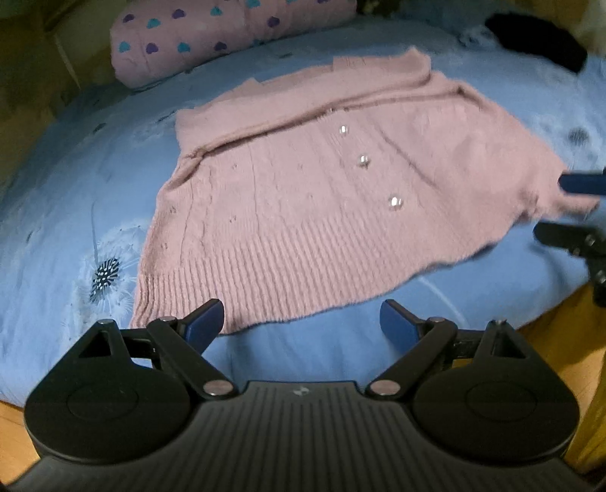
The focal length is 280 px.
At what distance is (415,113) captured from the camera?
0.30 metres

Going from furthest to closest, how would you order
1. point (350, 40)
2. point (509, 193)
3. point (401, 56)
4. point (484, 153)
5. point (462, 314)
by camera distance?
1. point (350, 40)
2. point (401, 56)
3. point (484, 153)
4. point (509, 193)
5. point (462, 314)

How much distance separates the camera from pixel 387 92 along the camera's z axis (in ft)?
1.15

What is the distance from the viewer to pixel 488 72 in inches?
14.90

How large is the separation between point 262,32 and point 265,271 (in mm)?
886

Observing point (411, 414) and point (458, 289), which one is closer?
point (411, 414)

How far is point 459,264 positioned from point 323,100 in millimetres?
270

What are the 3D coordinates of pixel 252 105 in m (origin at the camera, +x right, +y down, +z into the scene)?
(-0.068, -0.179, 0.349)

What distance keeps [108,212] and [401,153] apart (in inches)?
14.50

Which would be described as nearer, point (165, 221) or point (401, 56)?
point (165, 221)

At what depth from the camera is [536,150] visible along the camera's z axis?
220 mm

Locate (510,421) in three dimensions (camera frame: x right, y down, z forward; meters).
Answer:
(0.044, 0.039, 0.038)

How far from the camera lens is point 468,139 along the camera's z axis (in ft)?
0.81

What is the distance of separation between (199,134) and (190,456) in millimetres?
375

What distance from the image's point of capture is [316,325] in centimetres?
17.5

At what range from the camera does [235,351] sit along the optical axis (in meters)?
0.18

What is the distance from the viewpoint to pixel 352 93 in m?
0.34
